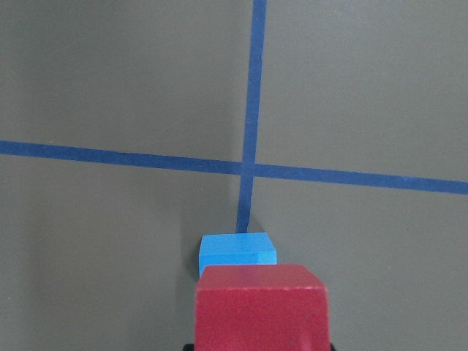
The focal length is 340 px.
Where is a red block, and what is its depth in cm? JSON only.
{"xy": [267, 307], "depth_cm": 13.1}
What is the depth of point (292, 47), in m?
0.254
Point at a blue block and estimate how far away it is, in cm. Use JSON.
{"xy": [252, 248], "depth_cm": 22.5}
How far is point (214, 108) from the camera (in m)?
0.256
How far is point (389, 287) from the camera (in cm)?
27.3
